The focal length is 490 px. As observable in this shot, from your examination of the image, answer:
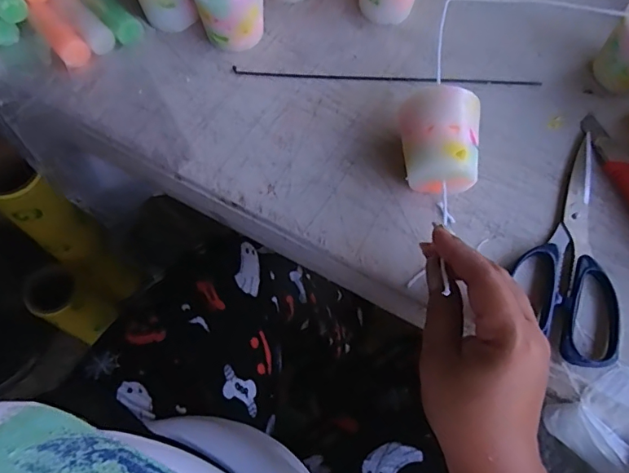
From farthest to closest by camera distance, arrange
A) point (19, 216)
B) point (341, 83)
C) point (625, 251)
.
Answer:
point (19, 216) → point (341, 83) → point (625, 251)

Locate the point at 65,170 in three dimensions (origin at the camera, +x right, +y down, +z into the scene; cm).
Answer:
(-21.9, -5.8, 42.8)

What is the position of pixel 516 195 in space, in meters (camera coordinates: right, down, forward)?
(0.152, -0.031, 0.364)

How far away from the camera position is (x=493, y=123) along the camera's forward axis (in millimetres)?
387

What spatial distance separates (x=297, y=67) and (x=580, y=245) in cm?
25.9

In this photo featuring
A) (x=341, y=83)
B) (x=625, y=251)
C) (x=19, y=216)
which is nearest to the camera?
(x=625, y=251)

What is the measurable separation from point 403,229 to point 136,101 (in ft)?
0.775

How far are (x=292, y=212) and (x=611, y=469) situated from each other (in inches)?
11.28

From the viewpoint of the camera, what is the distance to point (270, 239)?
37.4 cm

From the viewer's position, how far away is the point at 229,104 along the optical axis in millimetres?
394

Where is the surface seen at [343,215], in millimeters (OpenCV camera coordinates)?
(21, -15, 355)

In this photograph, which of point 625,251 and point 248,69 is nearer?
point 625,251

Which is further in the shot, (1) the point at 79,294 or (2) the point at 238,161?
(1) the point at 79,294

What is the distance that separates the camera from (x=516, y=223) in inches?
13.90

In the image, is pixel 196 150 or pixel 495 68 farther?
pixel 495 68

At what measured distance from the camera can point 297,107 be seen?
1.290 feet

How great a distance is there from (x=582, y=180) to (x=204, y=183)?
285 millimetres

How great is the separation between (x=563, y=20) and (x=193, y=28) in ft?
1.102

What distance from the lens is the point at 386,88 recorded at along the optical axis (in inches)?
15.84

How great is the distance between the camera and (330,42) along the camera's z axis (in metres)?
0.424

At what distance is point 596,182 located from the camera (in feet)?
1.203

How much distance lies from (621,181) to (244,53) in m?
0.317

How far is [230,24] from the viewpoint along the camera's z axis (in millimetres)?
385
